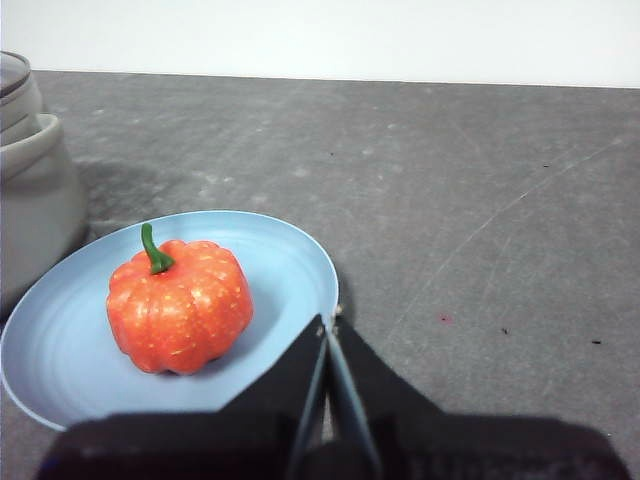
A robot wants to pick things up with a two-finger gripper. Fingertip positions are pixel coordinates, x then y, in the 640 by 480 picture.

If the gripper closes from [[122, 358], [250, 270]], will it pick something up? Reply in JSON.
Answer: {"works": true}

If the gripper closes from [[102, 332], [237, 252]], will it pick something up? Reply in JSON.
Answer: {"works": true}

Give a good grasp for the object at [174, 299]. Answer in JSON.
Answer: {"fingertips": [[92, 318], [254, 268]]}

